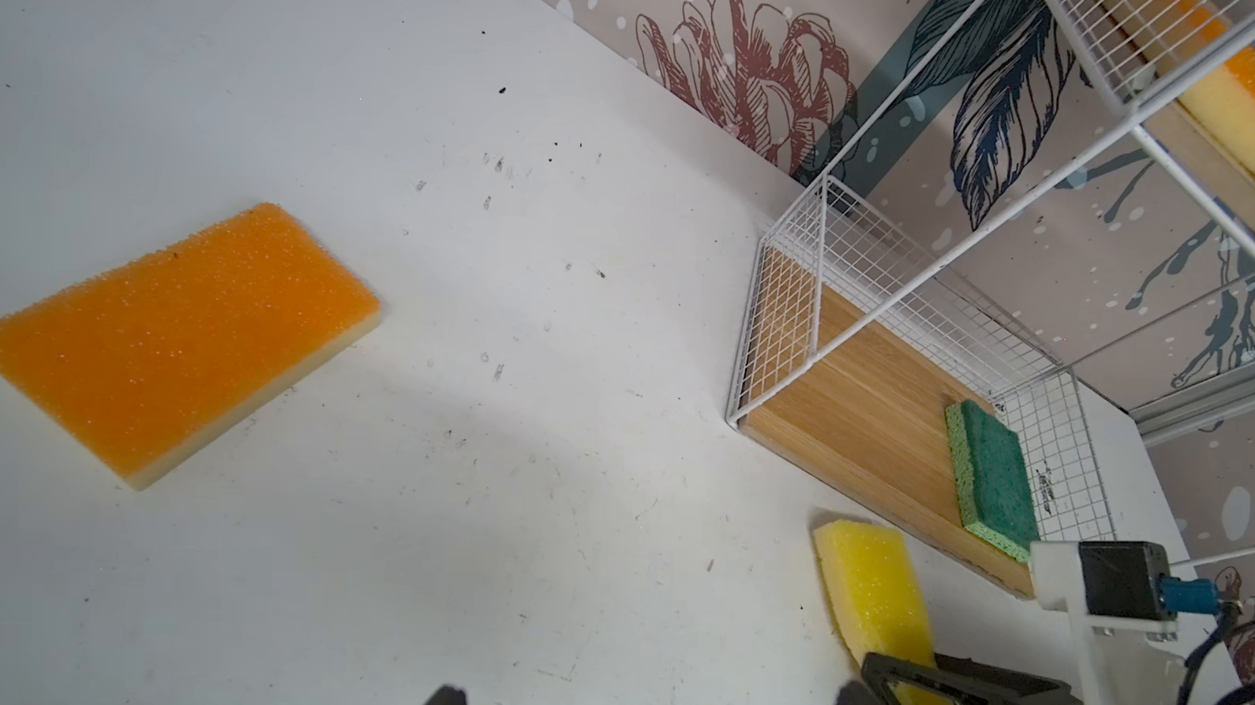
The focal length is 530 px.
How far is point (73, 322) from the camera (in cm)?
19.5
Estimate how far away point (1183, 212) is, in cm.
57.8
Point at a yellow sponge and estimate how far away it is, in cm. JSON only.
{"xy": [863, 553], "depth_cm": 33.9}
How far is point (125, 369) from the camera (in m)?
0.197
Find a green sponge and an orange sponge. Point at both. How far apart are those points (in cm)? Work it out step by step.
Green sponge: pixel (994, 494), depth: about 42.3 cm
Orange sponge: pixel (153, 352), depth: about 20.4 cm
Difference in the image plane: about 47.4 cm
Depth difference = 42.3 - 20.4 = 21.9 cm
Distance = sqrt(difference in the image plane^2 + depth difference^2) = sqrt(47.4^2 + 21.9^2) = 52.2 cm
